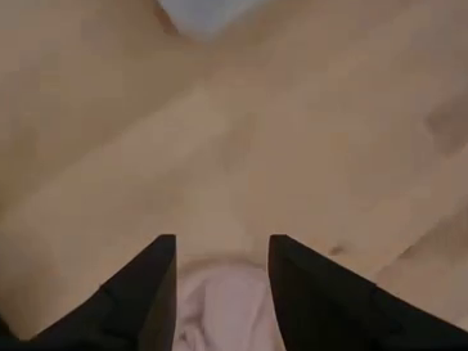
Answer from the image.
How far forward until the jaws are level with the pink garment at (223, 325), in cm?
About 18.3 cm.

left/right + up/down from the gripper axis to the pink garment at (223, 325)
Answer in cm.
1.9 cm to the right, 17.1 cm down.

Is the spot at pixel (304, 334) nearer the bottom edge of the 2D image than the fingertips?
Yes.

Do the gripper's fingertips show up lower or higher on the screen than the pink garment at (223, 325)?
Higher.

